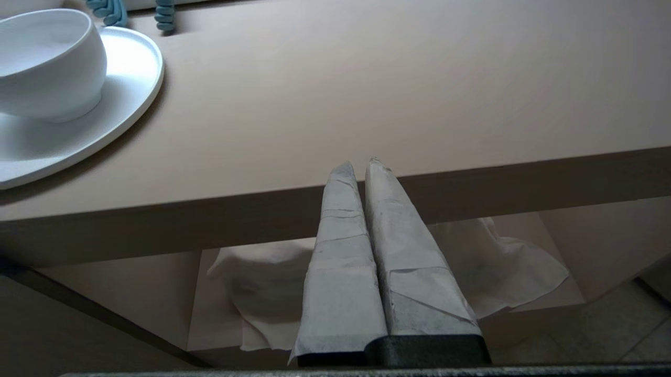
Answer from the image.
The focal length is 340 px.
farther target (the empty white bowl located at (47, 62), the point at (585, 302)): the point at (585, 302)
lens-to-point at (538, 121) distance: 26.5 centimetres
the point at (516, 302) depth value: 62.9 centimetres
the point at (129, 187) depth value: 25.4 centimetres
